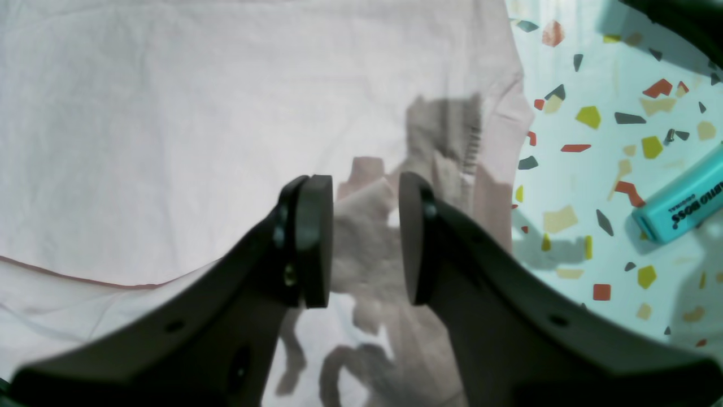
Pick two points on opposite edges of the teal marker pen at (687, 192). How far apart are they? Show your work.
Actual size ≈ 2.7 cm
Edge pixels: (676, 179), (706, 217)
Apparent size = √((706 - 676)² + (217 - 179)²) = 48 px
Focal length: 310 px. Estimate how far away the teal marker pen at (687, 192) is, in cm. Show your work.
Distance = focal length × actual size / apparent size = 310 × 2.7 / 48 = 17.4 cm
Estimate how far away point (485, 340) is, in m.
0.066
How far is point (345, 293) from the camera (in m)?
0.184
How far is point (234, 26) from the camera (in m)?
0.209
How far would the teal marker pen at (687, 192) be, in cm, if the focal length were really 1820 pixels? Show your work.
Distance = focal length × actual size / apparent size = 1820 × 2.7 / 48 = 102.4 cm
